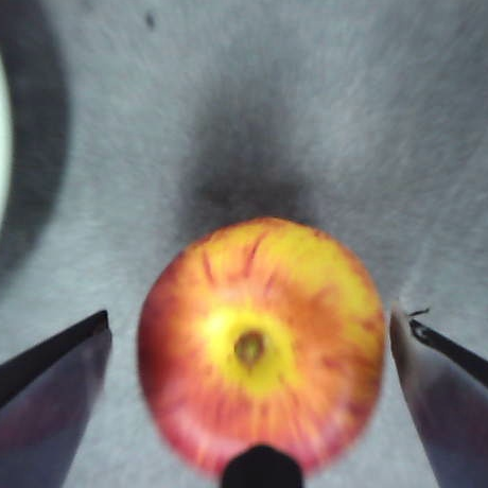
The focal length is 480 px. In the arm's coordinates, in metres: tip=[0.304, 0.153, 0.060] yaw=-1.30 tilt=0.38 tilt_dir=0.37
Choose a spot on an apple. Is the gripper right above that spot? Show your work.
Apple: pixel (261, 329)
Going straight down, the gripper lands at: (254, 324)
Gap right in the picture ≈ 0.002 m
Gap up in the picture ≈ 0.001 m
Picture right, in the arm's axes = (cos(yaw), sin(yaw)) = (cos(-1.30), sin(-1.30)) = (0.267, -0.964)
Picture up, in the arm's axes = (-sin(yaw), cos(yaw)) = (0.964, 0.267)
Move = gap right × picture right + gap up × picture up = 0.002 × (0.267, -0.964) + 0.001 × (0.964, 0.267) = (0.001, -0.002) m
Target = tip + move = (0.304, 0.153) + (0.001, -0.002) = (0.305, 0.151) m
Length of the move = √(0.001² + (-0.002)²) = 0.002 m
Lined up (within 0.02 m)? 0.002 < 0.02, so yes
